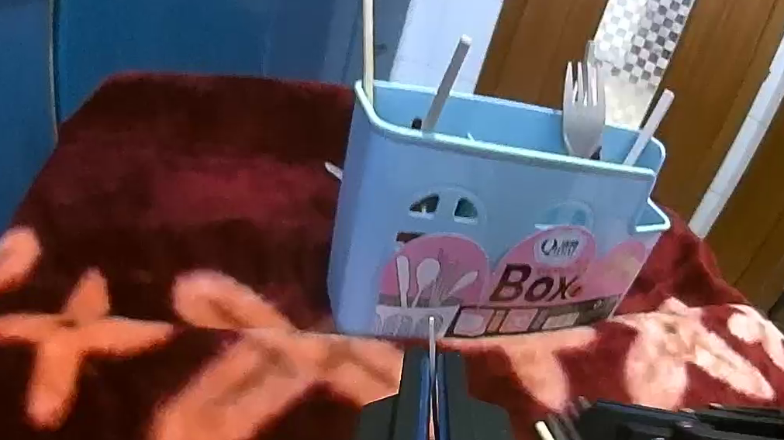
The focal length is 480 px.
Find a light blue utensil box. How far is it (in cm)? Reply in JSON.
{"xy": [510, 233], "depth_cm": 22.0}
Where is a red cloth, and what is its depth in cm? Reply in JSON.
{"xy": [148, 345], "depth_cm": 18.5}
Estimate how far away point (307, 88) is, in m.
0.462
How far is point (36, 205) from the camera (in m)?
0.223
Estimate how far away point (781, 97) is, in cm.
116.0
